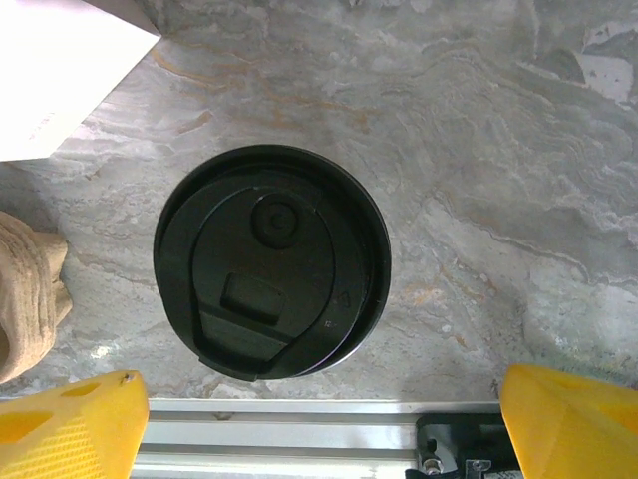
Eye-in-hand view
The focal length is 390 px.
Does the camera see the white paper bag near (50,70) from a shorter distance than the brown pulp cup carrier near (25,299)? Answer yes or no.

Yes.

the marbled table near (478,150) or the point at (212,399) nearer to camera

marbled table near (478,150)

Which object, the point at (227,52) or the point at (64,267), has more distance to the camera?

point at (64,267)

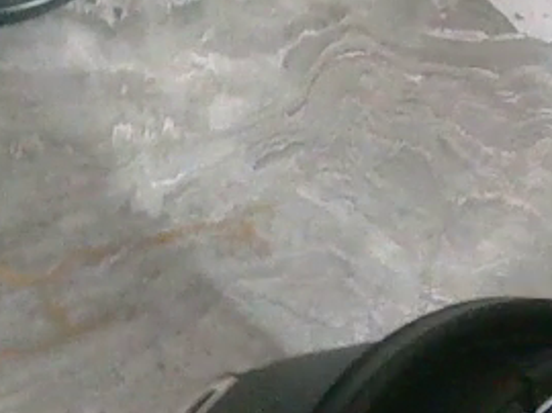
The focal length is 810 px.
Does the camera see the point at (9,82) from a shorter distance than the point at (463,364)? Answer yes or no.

No.

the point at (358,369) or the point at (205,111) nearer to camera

point at (358,369)

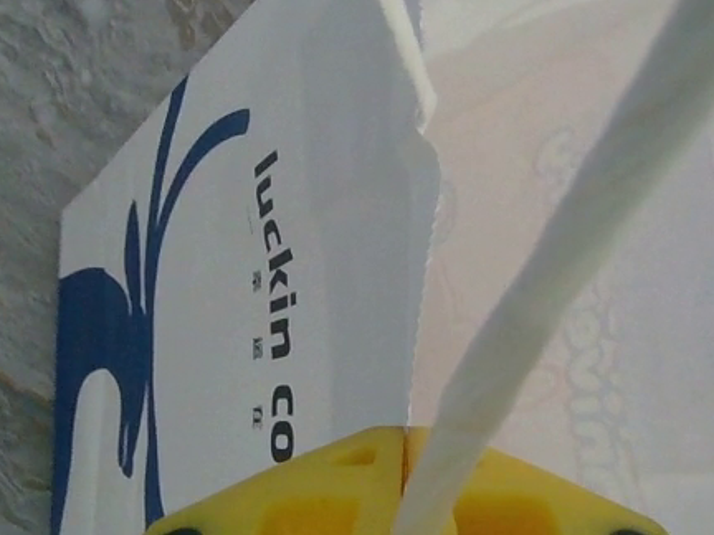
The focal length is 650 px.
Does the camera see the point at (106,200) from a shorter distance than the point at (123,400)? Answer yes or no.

No.

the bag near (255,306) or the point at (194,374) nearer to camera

bag near (255,306)

